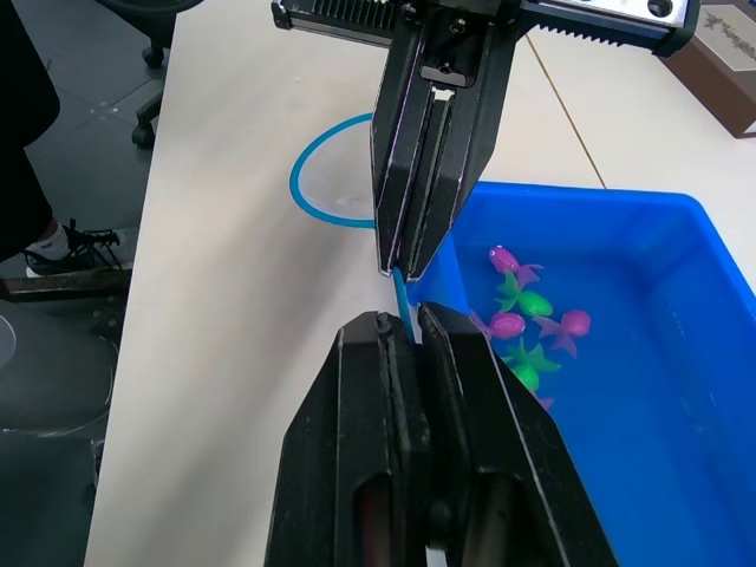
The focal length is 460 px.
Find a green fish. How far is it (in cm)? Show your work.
Pixel: (534, 304)
Endpoints: (498, 285), (536, 315)
Size in pixels = √((536 − 498)² + (315 − 285)²) = 48 px
Actual size ≈ 3.0 cm
Depth = focal length × actual size / size in pixels = 460 × 3.0 / 48 = 28.8 cm
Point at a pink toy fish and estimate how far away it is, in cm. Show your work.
Pixel: (575, 321)
Endpoints: (539, 316), (583, 336)
Size in pixels = √((583 − 539)² + (336 − 316)²) = 48 px
Actual size ≈ 3.0 cm
Depth = focal length × actual size / size in pixels = 460 × 3.0 / 48 = 28.8 cm
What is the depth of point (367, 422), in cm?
6.0
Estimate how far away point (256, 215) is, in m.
0.326
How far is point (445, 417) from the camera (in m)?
0.064
